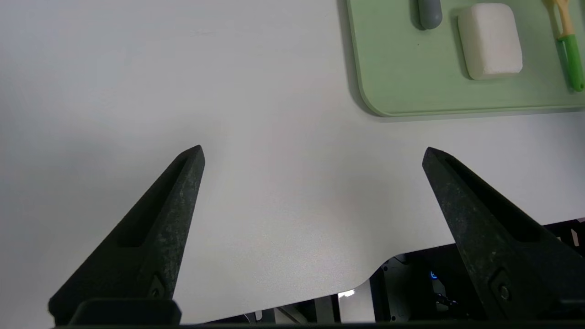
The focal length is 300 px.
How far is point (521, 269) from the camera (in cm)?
7.2
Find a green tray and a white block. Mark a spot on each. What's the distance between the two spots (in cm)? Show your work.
Green tray: at (415, 81), depth ≈ 32.9 cm
White block: at (488, 32), depth ≈ 33.0 cm
Difference across the image ≈ 10.1 cm
Depth difference = 33.0 - 32.9 = 0.1 cm
Distance = √(difference across the image² + depth difference²) = √(10.1² + 0.1²) = 10.1 cm
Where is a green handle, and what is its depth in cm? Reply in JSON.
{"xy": [567, 41], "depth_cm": 38.8}
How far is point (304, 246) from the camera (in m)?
0.278
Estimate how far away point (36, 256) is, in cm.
22.5
